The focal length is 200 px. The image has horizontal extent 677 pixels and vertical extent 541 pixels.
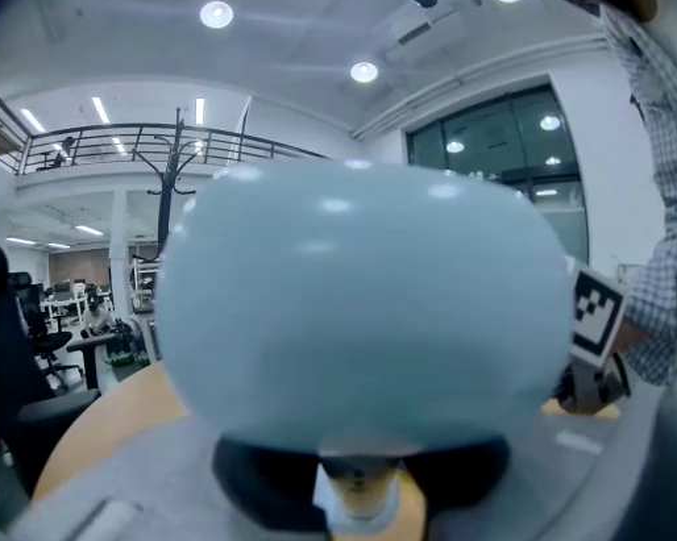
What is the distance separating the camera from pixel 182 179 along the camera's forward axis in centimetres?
258.2

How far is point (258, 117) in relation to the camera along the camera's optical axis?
11.032ft

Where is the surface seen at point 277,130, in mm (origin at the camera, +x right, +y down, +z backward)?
(-1253, -2831, -3560)

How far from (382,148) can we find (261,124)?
2.71m

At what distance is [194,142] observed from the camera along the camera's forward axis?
9.251ft

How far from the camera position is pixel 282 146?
352.2 cm

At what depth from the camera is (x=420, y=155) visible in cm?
398.6

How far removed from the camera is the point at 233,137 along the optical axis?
10.389 feet

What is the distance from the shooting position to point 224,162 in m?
3.16

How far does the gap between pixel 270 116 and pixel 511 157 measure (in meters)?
4.59

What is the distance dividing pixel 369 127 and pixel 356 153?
0.71 m

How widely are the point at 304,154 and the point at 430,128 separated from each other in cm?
279.6

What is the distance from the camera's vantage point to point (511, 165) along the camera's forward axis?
2537 millimetres

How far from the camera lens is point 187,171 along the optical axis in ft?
8.34

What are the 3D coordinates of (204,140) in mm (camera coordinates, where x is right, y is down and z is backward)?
(-2340, -2309, -2845)

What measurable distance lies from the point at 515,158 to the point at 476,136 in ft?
2.99

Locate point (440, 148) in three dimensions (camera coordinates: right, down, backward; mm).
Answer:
(2101, -2639, -3583)
